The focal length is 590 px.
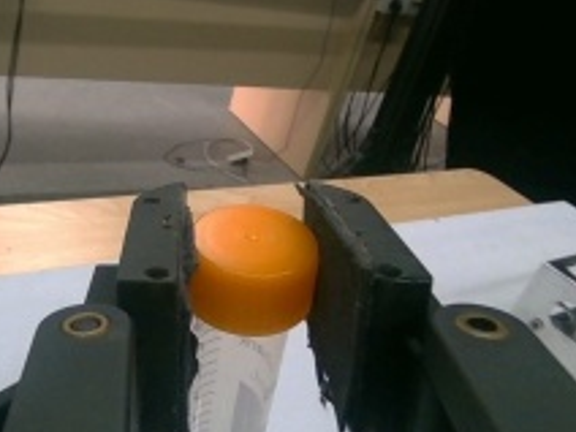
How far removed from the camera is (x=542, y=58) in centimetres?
134.5

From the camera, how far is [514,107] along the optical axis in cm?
141.4

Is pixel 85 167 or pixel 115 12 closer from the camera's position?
pixel 115 12

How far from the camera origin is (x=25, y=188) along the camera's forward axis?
1.58 metres

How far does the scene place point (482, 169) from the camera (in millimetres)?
1520

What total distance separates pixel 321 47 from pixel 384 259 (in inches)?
69.32

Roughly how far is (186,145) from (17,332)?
185.2cm

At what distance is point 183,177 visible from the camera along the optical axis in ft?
6.19

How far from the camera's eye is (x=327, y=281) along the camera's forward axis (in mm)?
95

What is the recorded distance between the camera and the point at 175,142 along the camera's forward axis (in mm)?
2090

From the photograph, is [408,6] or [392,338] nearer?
[392,338]

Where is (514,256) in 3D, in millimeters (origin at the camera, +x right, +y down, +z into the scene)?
(185, 35, 532)

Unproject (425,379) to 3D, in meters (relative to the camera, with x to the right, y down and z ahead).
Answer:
(0.017, 0.020, 0.078)

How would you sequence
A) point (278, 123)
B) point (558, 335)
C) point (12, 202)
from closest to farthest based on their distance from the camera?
point (558, 335), point (12, 202), point (278, 123)

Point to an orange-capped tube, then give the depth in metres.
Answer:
[251, 273], 0.092 metres

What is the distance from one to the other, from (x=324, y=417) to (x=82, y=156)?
5.531 ft

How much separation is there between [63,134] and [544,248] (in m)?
1.70

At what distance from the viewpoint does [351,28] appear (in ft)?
5.86
